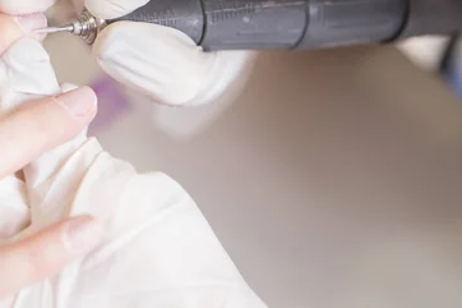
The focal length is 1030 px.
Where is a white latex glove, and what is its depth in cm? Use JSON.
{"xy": [133, 257], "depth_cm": 31.4}
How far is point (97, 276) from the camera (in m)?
0.32
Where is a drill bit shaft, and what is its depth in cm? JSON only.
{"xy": [78, 27], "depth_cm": 33.2}
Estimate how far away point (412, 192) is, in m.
0.41
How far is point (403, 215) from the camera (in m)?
0.41
